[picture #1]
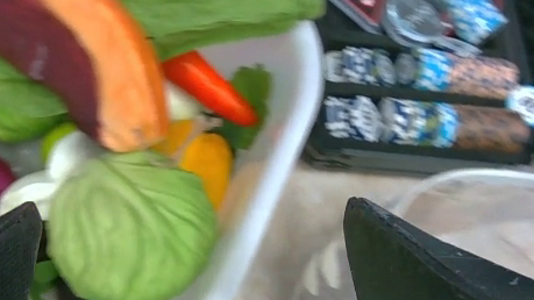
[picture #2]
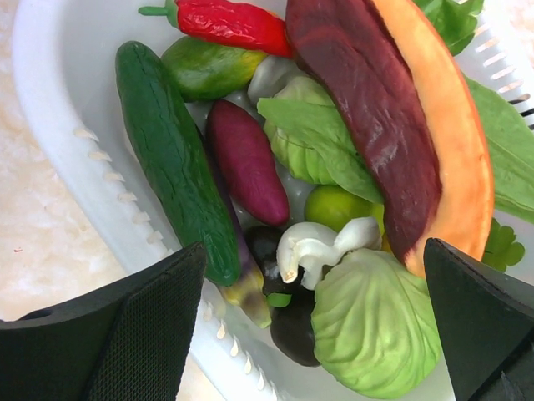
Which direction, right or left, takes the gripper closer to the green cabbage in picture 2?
right
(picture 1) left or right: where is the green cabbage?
left
